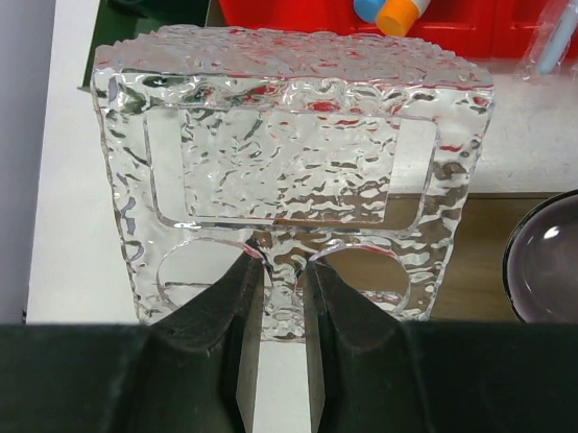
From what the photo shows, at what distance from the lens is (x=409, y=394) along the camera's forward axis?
0.031 metres

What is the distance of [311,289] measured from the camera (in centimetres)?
10.4

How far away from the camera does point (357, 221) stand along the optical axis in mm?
121

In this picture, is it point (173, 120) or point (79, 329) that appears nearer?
point (79, 329)

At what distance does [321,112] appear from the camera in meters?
0.102

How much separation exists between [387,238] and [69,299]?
0.571m

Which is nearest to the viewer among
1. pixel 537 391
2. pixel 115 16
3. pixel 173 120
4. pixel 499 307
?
pixel 537 391

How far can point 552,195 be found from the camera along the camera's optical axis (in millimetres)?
276

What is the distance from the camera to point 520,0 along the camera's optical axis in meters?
0.290

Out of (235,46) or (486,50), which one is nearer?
(235,46)

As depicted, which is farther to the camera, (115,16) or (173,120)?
(115,16)

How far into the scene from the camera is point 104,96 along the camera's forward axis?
0.099m

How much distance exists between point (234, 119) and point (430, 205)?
0.196ft

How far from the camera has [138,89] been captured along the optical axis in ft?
0.322

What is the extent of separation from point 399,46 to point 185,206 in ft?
0.266

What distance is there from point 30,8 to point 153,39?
73.1cm

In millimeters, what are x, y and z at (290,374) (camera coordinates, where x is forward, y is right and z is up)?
(398, 2, -151)

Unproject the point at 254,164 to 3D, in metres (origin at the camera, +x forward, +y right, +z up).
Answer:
(0.111, -0.009, 0.014)

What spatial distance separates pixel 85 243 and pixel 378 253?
1.750 ft

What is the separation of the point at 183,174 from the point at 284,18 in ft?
1.186

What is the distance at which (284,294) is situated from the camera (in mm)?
137

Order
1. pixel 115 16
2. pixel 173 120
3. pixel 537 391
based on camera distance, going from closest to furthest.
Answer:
pixel 537 391, pixel 173 120, pixel 115 16

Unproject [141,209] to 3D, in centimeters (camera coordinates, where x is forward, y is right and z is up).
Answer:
(11.8, -4.2, 0.2)
